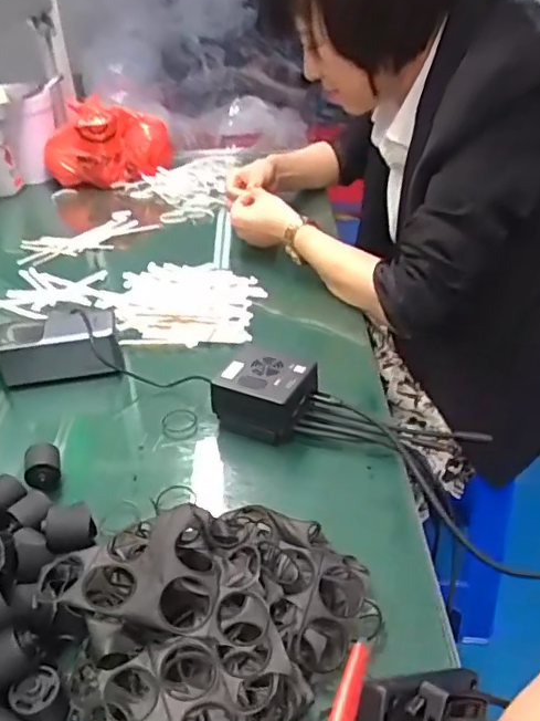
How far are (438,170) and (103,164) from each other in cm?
63.2

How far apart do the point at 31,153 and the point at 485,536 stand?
120.9 centimetres

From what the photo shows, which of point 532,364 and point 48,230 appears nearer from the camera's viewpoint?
point 532,364

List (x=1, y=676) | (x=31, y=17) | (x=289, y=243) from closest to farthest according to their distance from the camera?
(x=1, y=676) → (x=289, y=243) → (x=31, y=17)

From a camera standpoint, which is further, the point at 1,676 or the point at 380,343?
the point at 380,343

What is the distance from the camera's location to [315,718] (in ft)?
1.14

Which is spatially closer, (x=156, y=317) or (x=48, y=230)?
(x=156, y=317)

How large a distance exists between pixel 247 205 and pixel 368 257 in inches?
8.25

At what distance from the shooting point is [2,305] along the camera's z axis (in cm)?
78.5

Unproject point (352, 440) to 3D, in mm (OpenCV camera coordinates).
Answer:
(73, 74, 556)

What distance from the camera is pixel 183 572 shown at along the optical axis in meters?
0.37

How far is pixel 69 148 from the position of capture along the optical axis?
112.1 cm

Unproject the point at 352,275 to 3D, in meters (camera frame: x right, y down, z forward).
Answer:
(0.093, -0.092, 0.739)

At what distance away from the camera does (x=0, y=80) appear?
1.17 meters

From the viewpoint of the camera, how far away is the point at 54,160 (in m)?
1.15

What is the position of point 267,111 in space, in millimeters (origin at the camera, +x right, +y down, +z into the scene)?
(-18, -1006, 2731)

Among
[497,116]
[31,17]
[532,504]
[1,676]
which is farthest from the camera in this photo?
[532,504]

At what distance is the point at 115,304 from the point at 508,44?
52.1cm

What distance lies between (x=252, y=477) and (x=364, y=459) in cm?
10.2

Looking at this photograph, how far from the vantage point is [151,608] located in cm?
35.5

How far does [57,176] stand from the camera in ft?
3.76

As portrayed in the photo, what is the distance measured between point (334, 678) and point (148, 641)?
0.388 ft

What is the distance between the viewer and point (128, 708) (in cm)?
32.9
